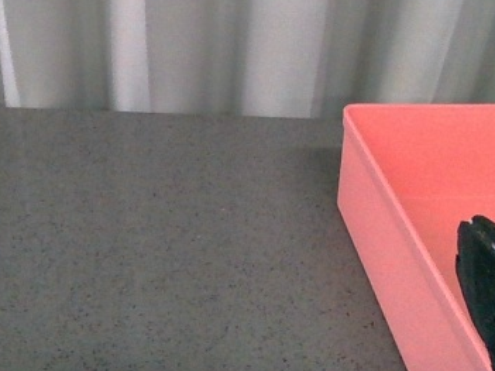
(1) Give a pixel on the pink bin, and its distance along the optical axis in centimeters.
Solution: 408,295, 37.9 centimeters
